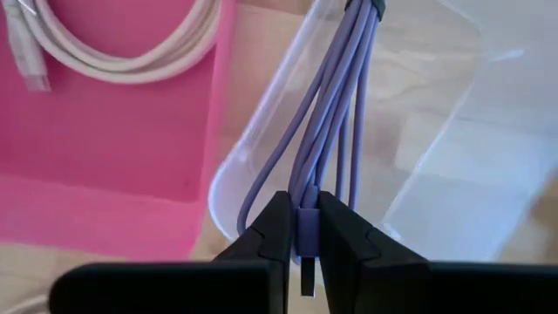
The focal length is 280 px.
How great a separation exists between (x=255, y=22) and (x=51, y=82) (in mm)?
148

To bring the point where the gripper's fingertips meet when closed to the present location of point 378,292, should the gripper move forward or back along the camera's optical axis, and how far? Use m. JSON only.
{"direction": "back", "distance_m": 0.056}

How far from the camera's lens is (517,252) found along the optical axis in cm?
22.5

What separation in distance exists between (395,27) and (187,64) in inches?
5.56

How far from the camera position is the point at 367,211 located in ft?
0.71

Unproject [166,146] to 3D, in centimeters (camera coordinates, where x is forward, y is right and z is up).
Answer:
(20.5, -8.0, 0.7)

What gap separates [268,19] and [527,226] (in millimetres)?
254

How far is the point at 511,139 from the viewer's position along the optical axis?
0.681 feet

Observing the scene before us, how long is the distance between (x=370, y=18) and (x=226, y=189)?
0.15 m

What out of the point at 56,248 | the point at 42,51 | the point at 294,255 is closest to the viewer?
the point at 294,255

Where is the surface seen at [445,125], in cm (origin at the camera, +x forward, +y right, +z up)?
(20.5, 12.2, 2.2)

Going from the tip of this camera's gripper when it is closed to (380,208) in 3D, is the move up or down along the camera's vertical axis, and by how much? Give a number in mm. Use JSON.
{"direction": "down", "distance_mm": 22}

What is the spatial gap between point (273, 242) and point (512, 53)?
0.23m

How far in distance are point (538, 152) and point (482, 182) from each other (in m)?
0.04

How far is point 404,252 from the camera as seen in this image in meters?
0.06

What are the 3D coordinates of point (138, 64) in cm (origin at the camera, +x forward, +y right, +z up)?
(18.0, -8.9, 5.8)

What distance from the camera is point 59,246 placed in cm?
22.0

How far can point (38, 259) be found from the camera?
8.79 inches

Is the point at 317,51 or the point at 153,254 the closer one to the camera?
the point at 317,51

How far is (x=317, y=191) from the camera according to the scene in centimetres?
9.9

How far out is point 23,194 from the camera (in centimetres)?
21.2

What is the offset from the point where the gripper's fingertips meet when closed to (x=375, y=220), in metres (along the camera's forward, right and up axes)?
(0.110, 0.065, -0.032)

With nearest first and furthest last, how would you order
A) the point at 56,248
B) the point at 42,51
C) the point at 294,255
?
the point at 294,255
the point at 42,51
the point at 56,248

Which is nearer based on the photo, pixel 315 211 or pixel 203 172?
pixel 315 211

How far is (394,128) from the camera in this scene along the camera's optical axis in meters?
0.20

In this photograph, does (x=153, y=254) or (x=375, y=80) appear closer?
(x=375, y=80)

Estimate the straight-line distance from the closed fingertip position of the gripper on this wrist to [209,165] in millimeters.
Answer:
117
